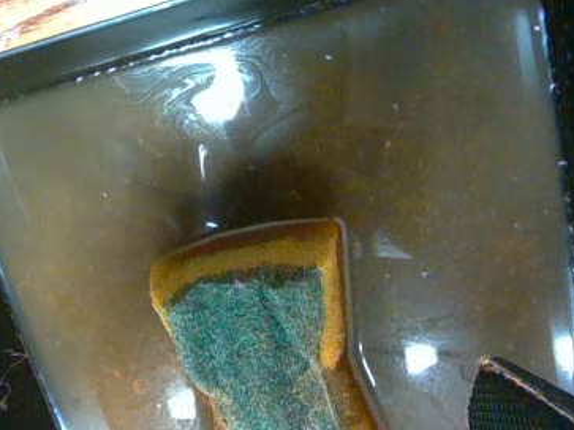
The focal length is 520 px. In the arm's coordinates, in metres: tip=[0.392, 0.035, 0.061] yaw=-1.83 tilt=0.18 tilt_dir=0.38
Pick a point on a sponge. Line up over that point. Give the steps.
Sponge: pixel (249, 288)
Spot straight below the gripper: (235, 302)
Offset right in the picture: about 0.003 m
Offset up in the picture: about 0.004 m
Picture right, in the arm's axes = (cos(yaw), sin(yaw)) = (cos(-1.83), sin(-1.83)) = (-0.256, -0.967)
Picture up, in the arm's axes = (-sin(yaw), cos(yaw)) = (0.967, -0.256)
Move = offset right * picture right + offset up * picture up = 0.003 * (-0.256, -0.967) + 0.004 * (0.967, -0.256) = (0.003, -0.004) m
Goal = tip + move = (0.392, 0.035) + (0.003, -0.004) = (0.395, 0.031) m
Length of the move = sqrt(0.003^2 + (-0.004)^2) = 0.005 m
Already lined up (within 0.02 m)? 0.005 < 0.02, so yes
